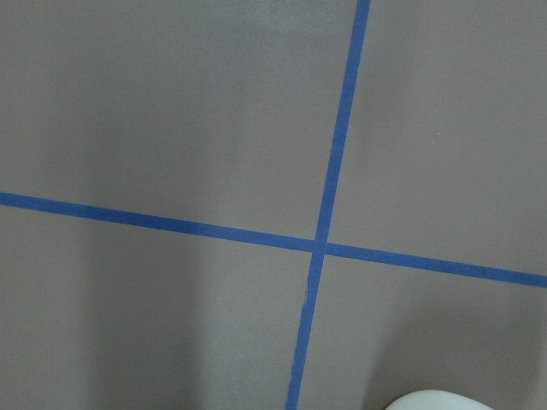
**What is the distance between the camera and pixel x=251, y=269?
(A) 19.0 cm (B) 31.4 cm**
B

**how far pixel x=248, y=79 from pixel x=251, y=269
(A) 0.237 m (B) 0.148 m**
B

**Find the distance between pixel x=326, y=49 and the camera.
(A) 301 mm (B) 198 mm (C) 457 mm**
A

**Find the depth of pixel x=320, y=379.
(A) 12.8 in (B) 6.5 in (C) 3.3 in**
A

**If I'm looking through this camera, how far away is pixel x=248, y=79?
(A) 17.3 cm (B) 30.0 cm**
B

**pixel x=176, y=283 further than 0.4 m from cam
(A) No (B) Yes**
A

